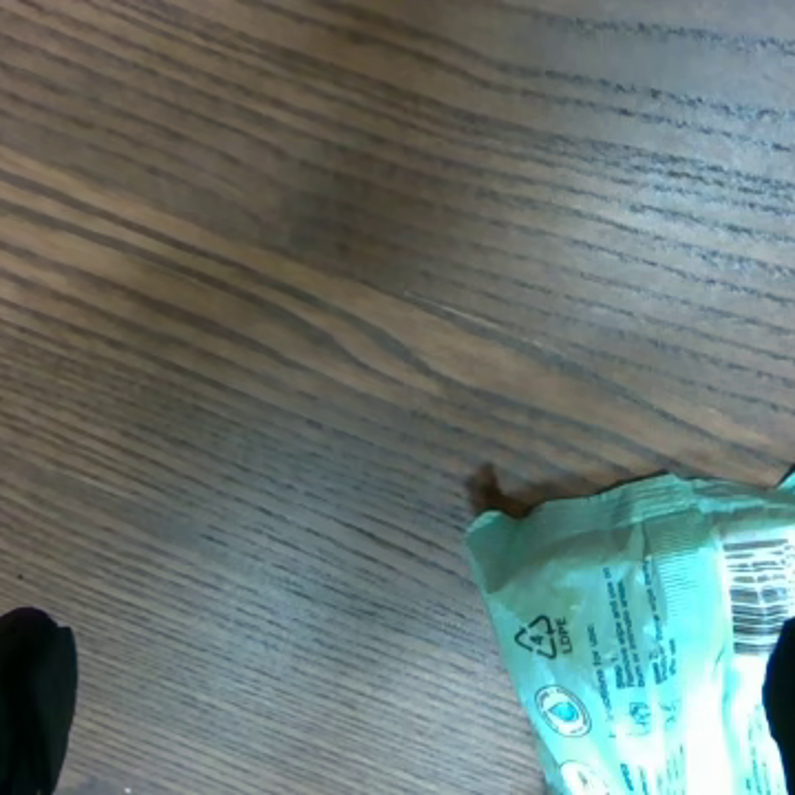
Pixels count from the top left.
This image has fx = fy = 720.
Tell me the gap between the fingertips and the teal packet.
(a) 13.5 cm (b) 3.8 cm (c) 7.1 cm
(c)

